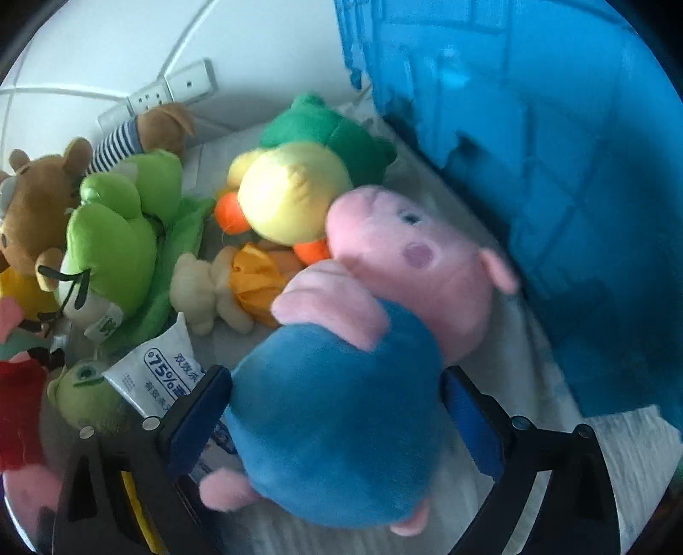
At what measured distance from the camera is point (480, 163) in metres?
0.130

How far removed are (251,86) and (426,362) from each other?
0.576 meters

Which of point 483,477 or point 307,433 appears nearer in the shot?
point 307,433

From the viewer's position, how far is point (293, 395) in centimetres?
8.7

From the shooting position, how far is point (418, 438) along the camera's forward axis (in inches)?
3.50

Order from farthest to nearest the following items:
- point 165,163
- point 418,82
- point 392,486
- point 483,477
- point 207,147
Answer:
1. point 207,147
2. point 165,163
3. point 418,82
4. point 483,477
5. point 392,486

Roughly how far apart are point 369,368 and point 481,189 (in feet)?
0.466

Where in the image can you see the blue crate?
(555, 171)

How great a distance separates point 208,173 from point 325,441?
0.397m

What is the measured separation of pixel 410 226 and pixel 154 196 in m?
0.241

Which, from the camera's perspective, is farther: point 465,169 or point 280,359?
point 465,169

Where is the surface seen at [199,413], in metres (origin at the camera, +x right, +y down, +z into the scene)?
(-0.048, 0.042, 0.076)

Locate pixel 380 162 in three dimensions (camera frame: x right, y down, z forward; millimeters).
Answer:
(42, -124, 231)

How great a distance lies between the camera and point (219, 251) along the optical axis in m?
0.204

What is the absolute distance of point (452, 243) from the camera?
121 mm

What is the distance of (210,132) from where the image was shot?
443 mm

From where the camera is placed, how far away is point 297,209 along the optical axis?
0.476 ft

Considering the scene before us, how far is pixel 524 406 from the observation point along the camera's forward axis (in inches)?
5.27
